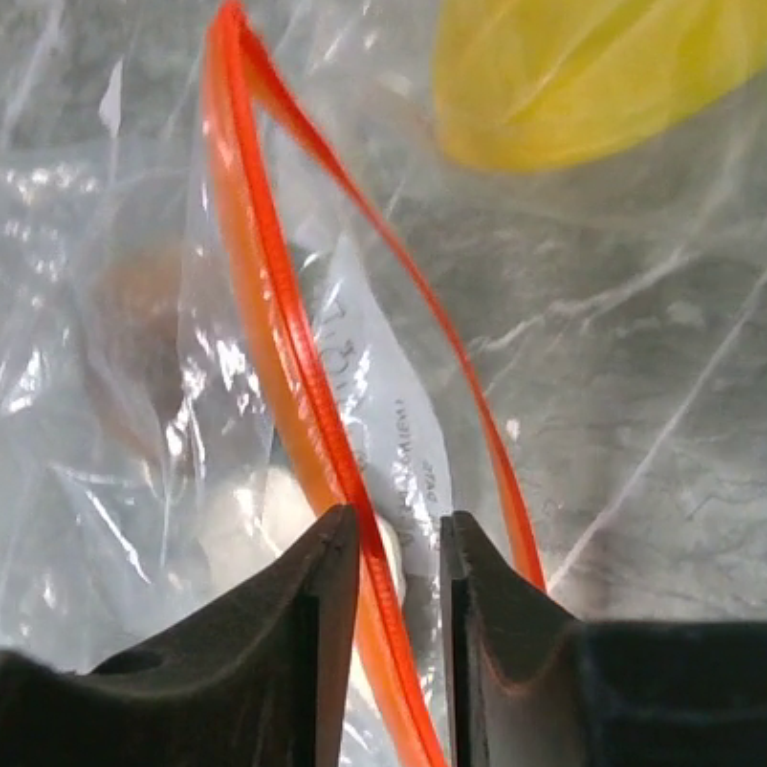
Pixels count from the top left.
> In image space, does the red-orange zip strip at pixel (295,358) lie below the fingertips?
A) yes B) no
B
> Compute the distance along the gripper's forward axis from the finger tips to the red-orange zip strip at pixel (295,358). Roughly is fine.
3 centimeters
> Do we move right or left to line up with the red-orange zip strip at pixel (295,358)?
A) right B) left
B
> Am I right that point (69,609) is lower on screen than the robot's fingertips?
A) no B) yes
B
